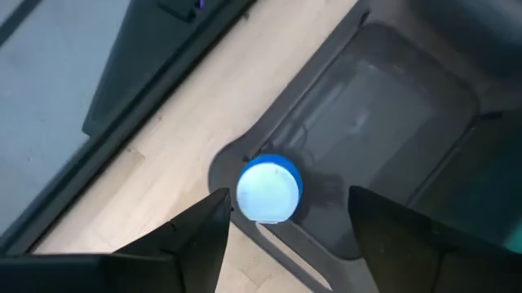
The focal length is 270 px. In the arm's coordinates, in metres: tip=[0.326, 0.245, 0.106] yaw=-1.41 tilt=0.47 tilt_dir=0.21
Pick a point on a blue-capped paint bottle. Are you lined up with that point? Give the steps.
Blue-capped paint bottle: at (269, 189)
Where the gripper would land: (287, 194)
Gap right in the picture ≈ -0.007 m
Gap up in the picture ≈ 0.002 m
Picture right, in the arm's axes = (cos(yaw), sin(yaw)) = (cos(-1.41), sin(-1.41)) = (0.160, -0.987)
Picture up, in the arm's axes = (-sin(yaw), cos(yaw)) = (0.987, 0.160)
Move = gap right × picture right + gap up × picture up = -0.007 × (0.160, -0.987) + 0.002 × (0.987, 0.160) = (0.001, 0.007) m
New position = tip + move = (0.326, 0.245) + (0.001, 0.007) = (0.327, 0.252) m
Distance to move = √(0.001² + 0.007²) = 0.007 m
Lined up (within 0.02 m)? 0.007 < 0.02, so yes
